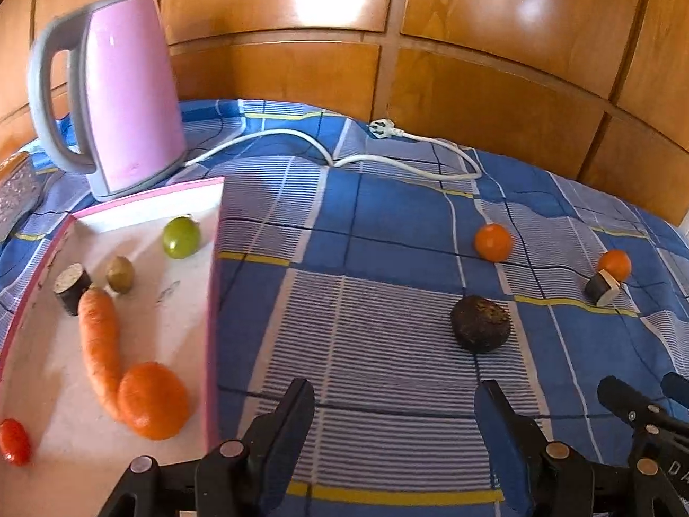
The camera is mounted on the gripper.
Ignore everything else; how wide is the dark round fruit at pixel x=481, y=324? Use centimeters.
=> 4.2 cm
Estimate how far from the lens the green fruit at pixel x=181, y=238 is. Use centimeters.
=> 19.9 cm
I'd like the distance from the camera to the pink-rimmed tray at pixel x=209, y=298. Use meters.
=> 0.159 m
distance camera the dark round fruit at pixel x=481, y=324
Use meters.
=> 0.202 m
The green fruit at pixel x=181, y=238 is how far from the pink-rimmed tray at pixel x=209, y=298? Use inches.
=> 3.1 in
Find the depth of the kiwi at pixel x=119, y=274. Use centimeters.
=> 17.2 cm
